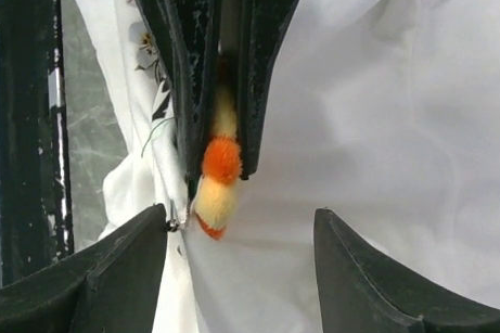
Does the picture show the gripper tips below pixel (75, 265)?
no

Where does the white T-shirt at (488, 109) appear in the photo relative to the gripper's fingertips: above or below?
above

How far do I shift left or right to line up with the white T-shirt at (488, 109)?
12.4 centimeters right

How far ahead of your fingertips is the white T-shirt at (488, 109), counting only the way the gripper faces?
9.3 centimeters

